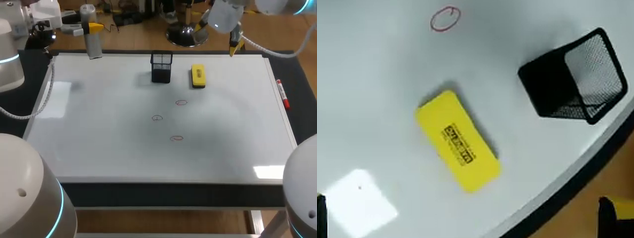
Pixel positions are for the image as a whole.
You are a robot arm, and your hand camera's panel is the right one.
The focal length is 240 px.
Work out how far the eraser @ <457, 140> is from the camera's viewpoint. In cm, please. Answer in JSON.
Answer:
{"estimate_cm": 25.4}
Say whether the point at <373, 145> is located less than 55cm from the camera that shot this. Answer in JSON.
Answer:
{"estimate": true}
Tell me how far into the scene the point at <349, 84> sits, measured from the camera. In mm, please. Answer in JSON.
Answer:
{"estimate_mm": 241}
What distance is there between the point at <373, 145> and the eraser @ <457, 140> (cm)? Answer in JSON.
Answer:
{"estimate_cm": 9.4}
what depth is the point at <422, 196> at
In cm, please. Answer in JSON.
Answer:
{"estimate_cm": 26.8}
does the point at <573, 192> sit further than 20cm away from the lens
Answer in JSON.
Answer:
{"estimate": true}
